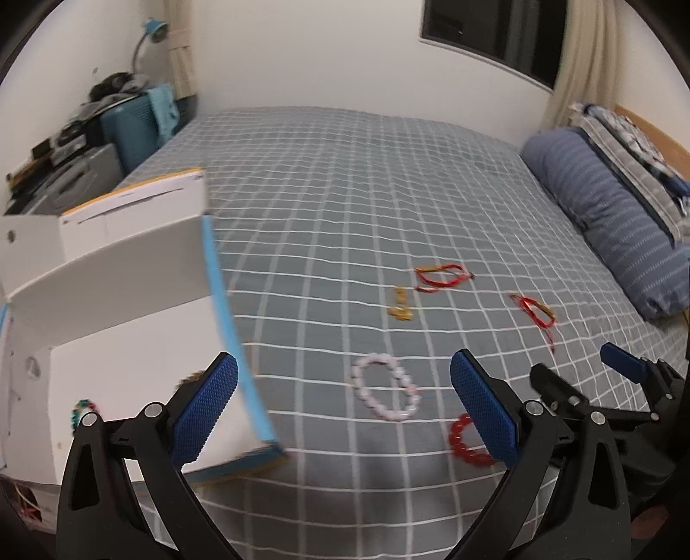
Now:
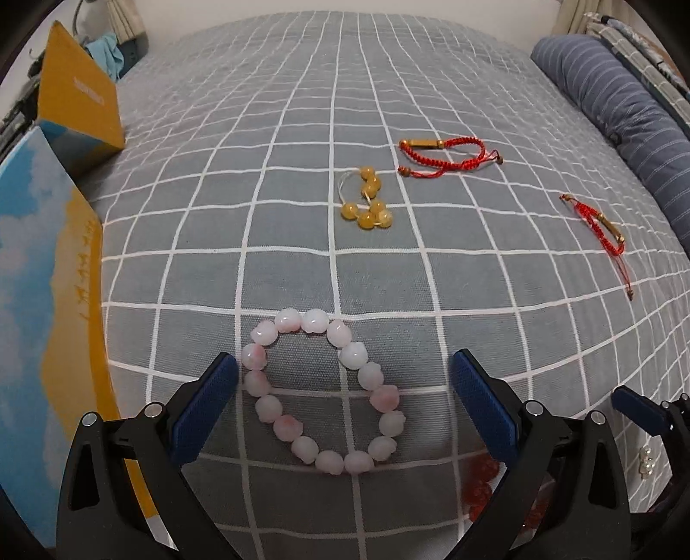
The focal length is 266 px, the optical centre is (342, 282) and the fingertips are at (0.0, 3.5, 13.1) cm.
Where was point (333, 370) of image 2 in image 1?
[390, 378]
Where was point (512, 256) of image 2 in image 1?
[470, 332]
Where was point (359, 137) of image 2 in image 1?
[392, 261]
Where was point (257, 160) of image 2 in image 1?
[338, 273]
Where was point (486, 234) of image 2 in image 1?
[457, 323]
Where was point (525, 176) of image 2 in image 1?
[488, 285]
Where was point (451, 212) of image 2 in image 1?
[441, 311]
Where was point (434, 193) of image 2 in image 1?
[432, 300]
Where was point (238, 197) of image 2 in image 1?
[334, 296]
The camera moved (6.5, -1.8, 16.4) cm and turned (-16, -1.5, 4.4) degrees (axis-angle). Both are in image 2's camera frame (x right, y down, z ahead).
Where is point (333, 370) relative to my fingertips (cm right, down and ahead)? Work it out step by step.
Match in image 1: (390, 378)
Lens distortion: too large to triangulate
Estimated depth ≈ 11.2 cm
Right of the camera = (x - centre x) × depth / focal length = (333 - 342) × 11.2 / 266 = -0.4 cm
Down from the camera = (y - centre y) × depth / focal length = (370 - 282) × 11.2 / 266 = 3.7 cm
From the fingertips = (right, down, depth) - fingertips = (-0.4, 3.7, 11.2) - (0.0, 3.5, 13.1) = (-0.4, 0.2, -1.9) cm
Would the fingertips close on that exact spot? yes
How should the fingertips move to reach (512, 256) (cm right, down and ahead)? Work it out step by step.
Match in image 1: (470, 332)
Lens distortion: significant, but it mostly cancels in the depth
With the camera's turn undone = (470, 332) rotated by (16, 1.5, -4.4) degrees = (478, 247)
Disparity in x = 478 - 512 = -34 px
Pixels from centre = 478 - 342 = 136 px
Depth = (focal length × move right - pixels from centre × move ahead) / disparity = (266 × 6.5 - 136 × 16.4) / (-34) = (1729 - 2230.4) / (-34) = -501.4 / (-34) = 14.7 cm
Right of the camera ≈ 11.1 cm
Down from the camera ≈ -1.7 cm
From the fingertips = (right, down, depth) - fingertips = (11.1, -1.7, 14.7) - (0.0, 3.5, 13.1) = (11.1, -5.2, 1.6) cm
Would the fingertips close on that exact spot? no
